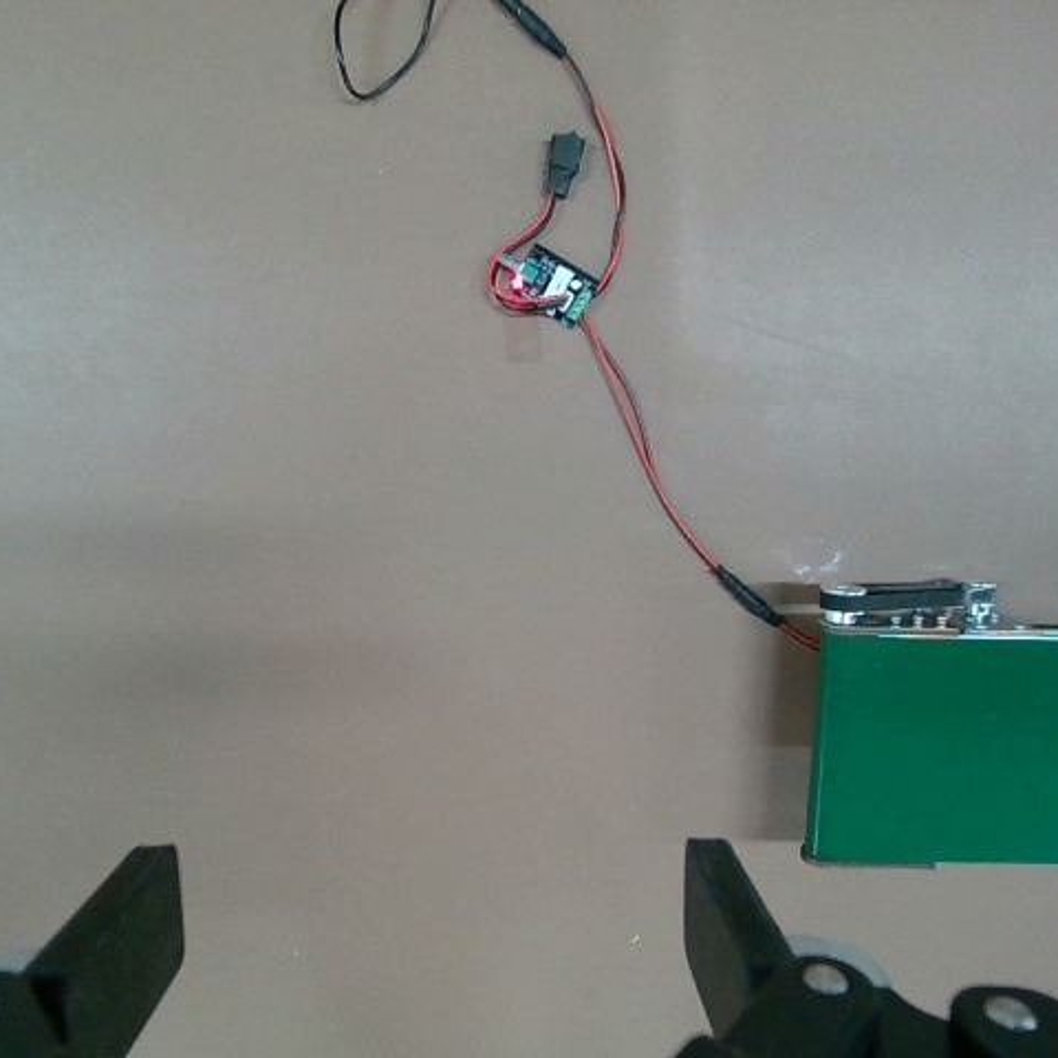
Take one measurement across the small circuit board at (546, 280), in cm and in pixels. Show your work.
Real size ≈ 4.9 cm
Opposite edges: (519, 264), (585, 305)
Size in the image = √((585 − 519)² + (305 − 264)²) = 78 px
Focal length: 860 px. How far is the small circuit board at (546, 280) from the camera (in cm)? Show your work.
Distance from the camera = focal length × real size ÷ size in the image = 860 × 4.9 ÷ 78 = 54.0 cm
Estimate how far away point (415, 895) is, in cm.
62.2
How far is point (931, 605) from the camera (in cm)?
53.4
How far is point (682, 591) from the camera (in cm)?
58.7
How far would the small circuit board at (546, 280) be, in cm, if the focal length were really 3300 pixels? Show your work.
Distance from the camera = focal length × real size ÷ size in the image = 3300 × 4.9 ÷ 78 = 207.3 cm
